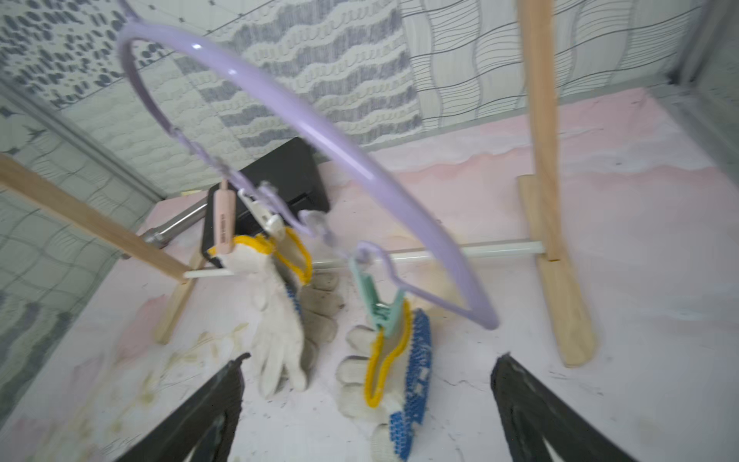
* **the pink clip @ (222, 224) left-right offset (metres):** 0.15 left
* **TCP lateral offset to the blue-dotted glove @ (415, 360) (metres):** 0.05 right
